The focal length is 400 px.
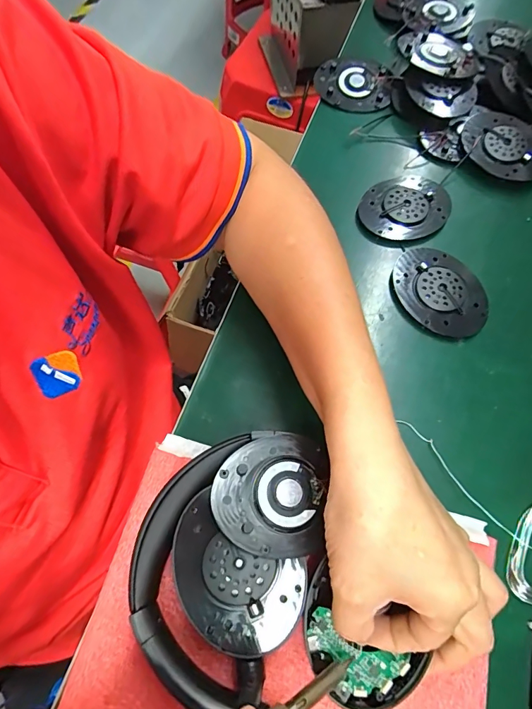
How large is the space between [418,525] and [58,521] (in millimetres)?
226

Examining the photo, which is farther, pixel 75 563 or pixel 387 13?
pixel 387 13

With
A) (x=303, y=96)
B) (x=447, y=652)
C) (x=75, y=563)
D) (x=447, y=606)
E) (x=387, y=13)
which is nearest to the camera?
(x=447, y=606)

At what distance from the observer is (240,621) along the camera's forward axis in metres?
0.21

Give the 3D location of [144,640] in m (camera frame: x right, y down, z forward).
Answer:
(-0.064, 0.152, 0.209)

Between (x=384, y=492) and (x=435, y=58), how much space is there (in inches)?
16.88

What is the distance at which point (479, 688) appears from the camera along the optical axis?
0.22 m

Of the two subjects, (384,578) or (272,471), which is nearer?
(384,578)

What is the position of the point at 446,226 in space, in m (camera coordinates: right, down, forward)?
(0.162, -0.114, 0.359)

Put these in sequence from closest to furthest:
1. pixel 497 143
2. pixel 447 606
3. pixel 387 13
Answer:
pixel 447 606, pixel 497 143, pixel 387 13

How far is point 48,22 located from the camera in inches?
7.17

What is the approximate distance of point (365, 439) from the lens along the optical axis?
0.19 metres

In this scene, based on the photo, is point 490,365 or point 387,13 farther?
point 387,13

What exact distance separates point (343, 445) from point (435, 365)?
15.9 cm

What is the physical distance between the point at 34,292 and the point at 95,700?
22.6cm

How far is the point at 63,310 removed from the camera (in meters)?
0.23

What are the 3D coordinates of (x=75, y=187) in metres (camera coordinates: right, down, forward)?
(-0.096, -0.084, 0.211)

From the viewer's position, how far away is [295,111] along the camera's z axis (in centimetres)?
83.0

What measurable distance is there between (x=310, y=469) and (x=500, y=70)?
0.43m

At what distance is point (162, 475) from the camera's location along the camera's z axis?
27.2 cm

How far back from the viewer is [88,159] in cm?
20.2

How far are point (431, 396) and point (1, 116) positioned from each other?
0.30 meters

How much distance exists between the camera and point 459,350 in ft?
1.04
